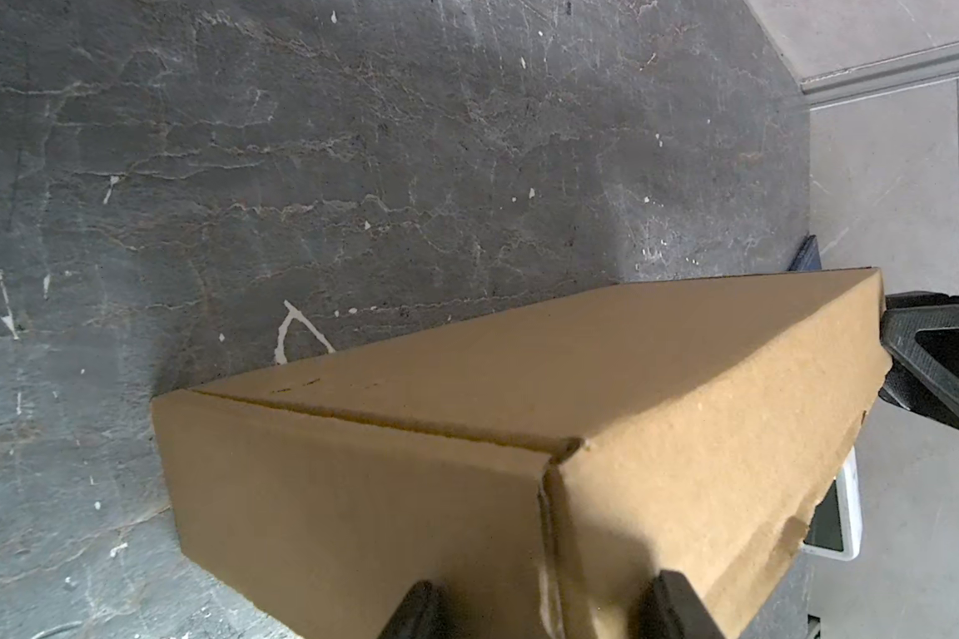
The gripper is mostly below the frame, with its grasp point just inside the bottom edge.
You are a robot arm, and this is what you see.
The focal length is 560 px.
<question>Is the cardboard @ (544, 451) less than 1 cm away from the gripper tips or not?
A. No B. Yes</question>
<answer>A</answer>
